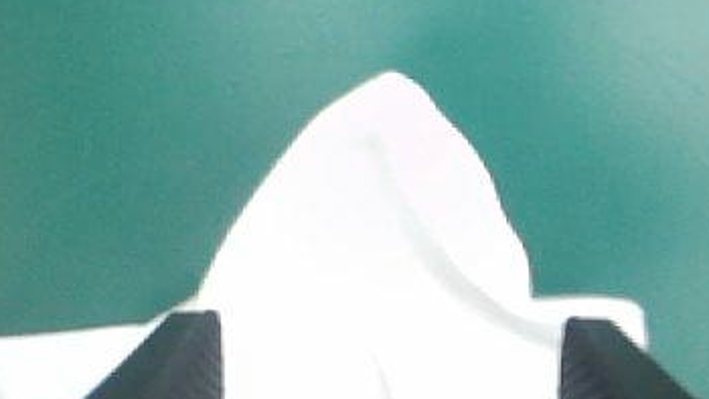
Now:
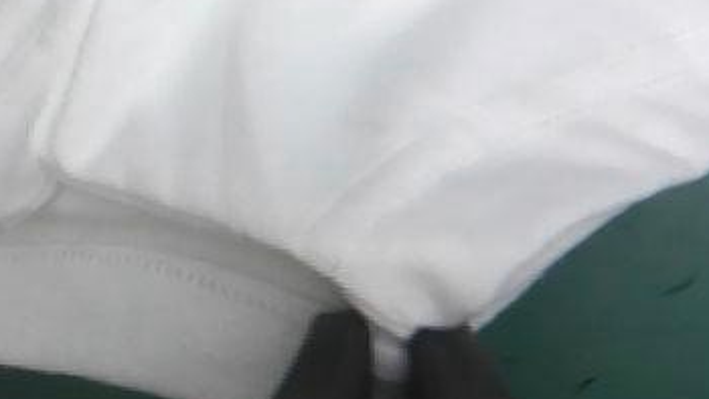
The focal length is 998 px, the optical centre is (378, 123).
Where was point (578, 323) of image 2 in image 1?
out of view
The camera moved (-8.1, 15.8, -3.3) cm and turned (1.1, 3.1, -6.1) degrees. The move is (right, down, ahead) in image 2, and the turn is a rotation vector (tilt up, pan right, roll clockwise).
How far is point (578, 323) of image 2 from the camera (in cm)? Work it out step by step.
Same point in image 1: out of view, so can't triangulate
Estimated depth ≈ 23.9 cm
